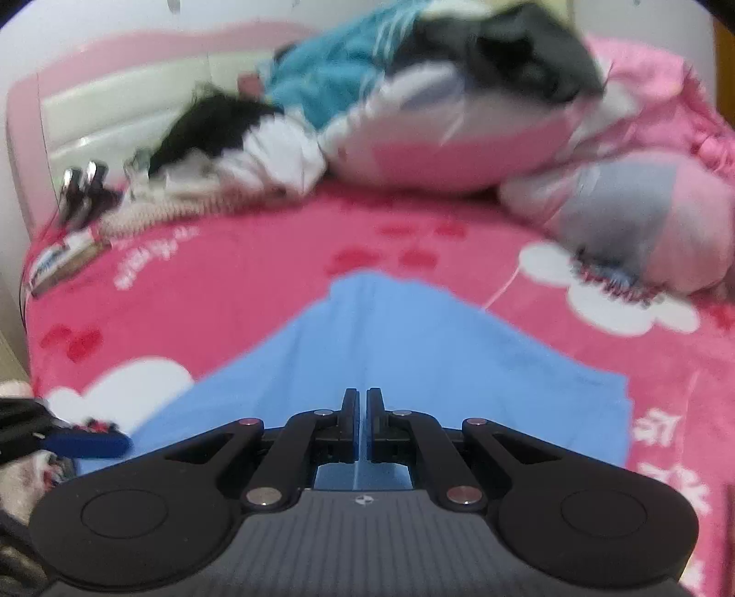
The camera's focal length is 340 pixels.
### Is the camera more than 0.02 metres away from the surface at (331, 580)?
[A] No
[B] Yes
[B]

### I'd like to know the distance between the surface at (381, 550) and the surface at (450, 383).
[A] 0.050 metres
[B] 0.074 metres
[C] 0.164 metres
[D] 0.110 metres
[C]

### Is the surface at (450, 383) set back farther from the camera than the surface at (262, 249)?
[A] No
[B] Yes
[A]

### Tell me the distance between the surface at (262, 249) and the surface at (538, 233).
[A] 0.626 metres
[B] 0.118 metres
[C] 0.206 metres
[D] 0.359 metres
[D]

